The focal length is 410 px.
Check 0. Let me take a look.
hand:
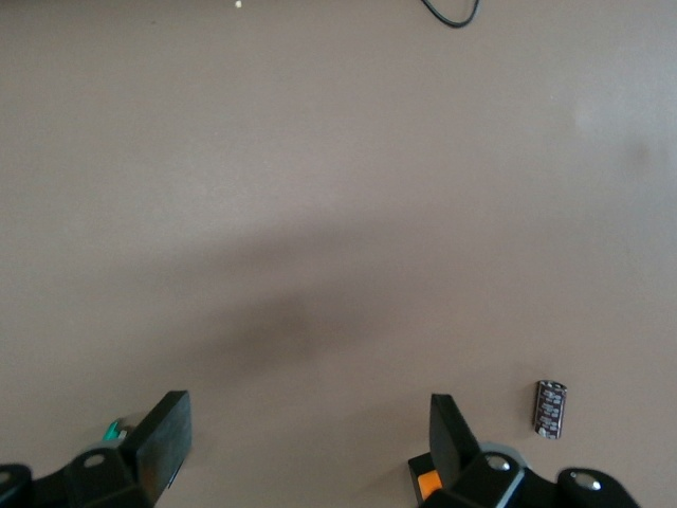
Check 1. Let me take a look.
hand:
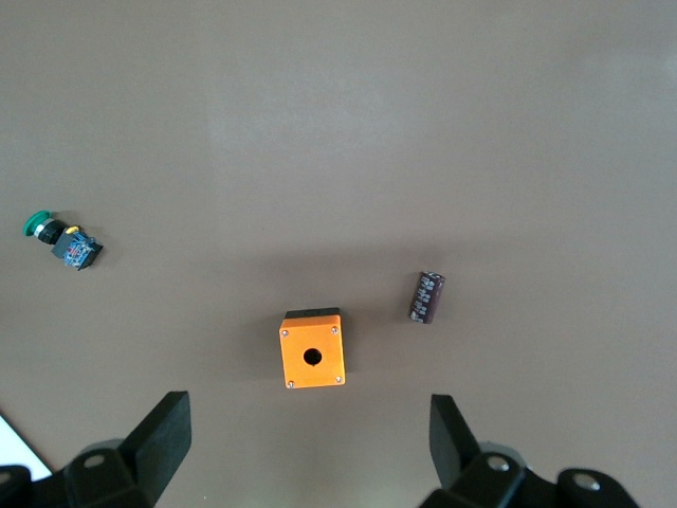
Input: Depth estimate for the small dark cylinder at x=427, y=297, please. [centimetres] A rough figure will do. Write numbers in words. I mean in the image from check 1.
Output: fifty-one centimetres
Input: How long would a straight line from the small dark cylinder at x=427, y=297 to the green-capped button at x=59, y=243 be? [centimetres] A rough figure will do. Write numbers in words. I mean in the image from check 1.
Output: forty-five centimetres
